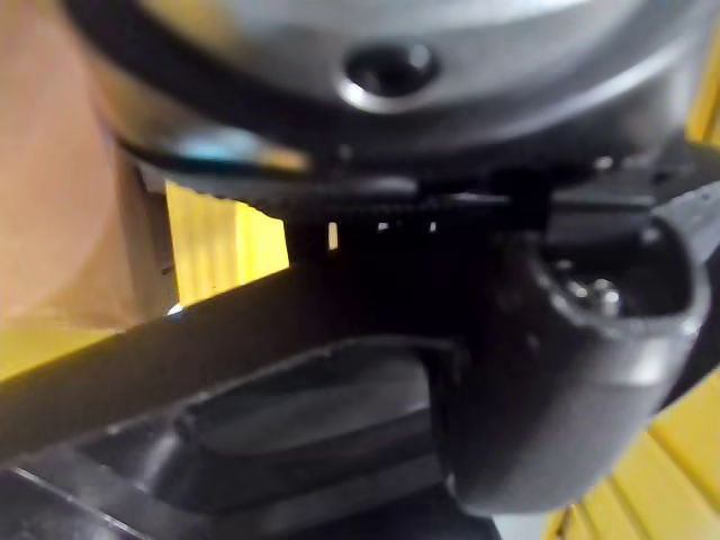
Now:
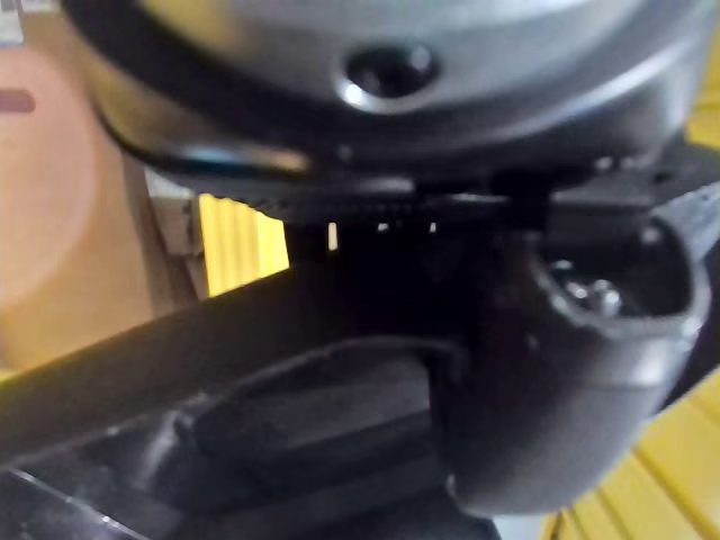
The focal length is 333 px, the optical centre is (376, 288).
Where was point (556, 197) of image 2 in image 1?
on the gripper
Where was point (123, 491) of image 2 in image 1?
moved
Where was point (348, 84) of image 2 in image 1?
moved
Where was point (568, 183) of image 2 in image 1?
on the gripper
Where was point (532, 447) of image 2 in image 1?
on the gripper
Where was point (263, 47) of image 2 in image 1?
on the gripper
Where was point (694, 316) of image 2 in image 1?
on the gripper
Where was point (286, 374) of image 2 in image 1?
on the gripper
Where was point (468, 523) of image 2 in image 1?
on the gripper
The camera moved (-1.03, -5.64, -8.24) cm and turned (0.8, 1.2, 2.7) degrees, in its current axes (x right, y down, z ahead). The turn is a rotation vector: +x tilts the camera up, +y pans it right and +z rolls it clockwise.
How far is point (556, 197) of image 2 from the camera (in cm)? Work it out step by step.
Same point in image 1: it moves with the camera, so can't triangulate
Depth by eye ≈ 4.9 cm
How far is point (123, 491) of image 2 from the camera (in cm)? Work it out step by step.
Same point in image 1: it moved, so can't triangulate
Depth by eye ≈ 8.3 cm
